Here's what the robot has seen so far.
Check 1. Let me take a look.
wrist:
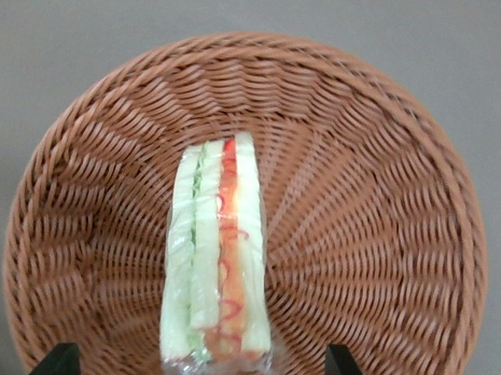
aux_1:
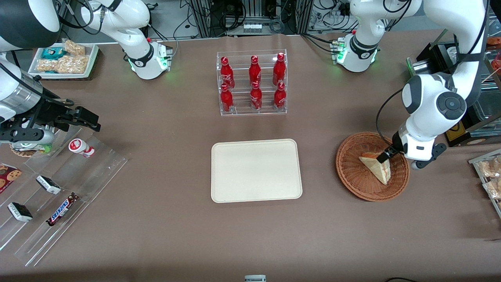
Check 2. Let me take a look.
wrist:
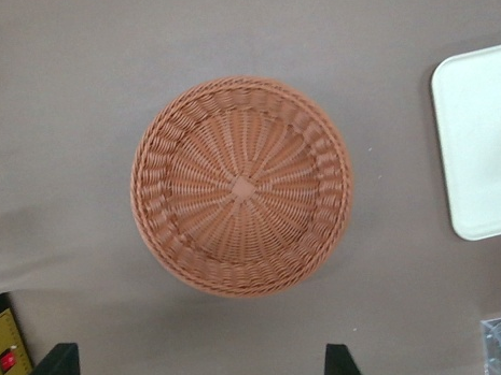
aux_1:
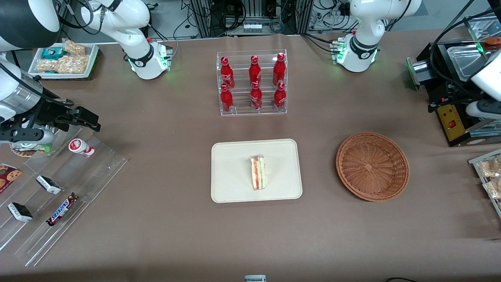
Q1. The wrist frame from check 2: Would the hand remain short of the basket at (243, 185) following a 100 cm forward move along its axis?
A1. no

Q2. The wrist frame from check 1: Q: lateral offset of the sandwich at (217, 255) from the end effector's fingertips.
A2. For the sandwich at (217, 255): 0.3 cm to the right.

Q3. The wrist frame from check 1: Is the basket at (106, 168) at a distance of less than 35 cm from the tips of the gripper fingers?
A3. yes

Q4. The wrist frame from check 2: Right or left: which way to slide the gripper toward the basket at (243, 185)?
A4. Right!

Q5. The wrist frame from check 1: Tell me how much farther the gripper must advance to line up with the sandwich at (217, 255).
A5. I'd say 4.8 cm.

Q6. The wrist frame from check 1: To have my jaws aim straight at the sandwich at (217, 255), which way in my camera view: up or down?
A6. Up in the wrist-cam view.

